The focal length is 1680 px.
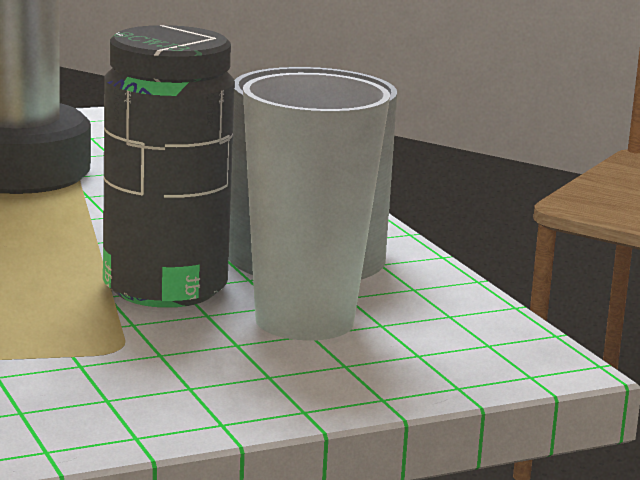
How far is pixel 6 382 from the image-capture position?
2.393ft

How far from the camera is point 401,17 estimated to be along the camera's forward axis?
4.445 meters

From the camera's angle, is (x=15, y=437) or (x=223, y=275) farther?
(x=223, y=275)

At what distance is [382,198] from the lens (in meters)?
0.865

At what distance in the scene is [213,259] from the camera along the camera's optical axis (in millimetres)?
816

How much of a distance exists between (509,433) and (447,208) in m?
3.261

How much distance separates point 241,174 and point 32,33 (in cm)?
17.8

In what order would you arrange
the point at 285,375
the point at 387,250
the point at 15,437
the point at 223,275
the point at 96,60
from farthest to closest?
the point at 96,60
the point at 387,250
the point at 223,275
the point at 285,375
the point at 15,437

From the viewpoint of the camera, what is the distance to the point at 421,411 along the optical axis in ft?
2.373

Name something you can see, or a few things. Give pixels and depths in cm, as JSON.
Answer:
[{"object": "jar", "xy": [167, 165], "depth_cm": 78.8}]

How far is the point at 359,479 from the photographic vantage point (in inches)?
28.02

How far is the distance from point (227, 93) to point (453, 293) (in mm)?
160

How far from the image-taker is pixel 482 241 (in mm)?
3781

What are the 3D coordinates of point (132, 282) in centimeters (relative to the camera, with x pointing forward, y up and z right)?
(81.1, -2.0, -9.0)

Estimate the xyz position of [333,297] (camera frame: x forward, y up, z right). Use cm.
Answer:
(78.4, -2.7, 0.6)

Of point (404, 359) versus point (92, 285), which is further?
point (92, 285)

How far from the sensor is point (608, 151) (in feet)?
13.950

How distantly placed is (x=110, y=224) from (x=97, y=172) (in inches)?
8.22
